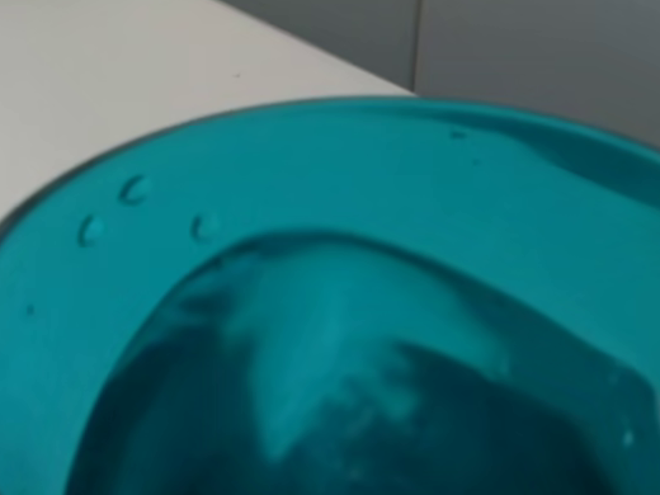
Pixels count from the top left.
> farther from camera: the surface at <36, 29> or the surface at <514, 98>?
The surface at <514, 98>
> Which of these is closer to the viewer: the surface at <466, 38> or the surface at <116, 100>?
The surface at <116, 100>
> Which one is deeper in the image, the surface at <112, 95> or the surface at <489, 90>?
The surface at <489, 90>
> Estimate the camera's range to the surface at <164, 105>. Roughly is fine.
Roughly 32 centimetres
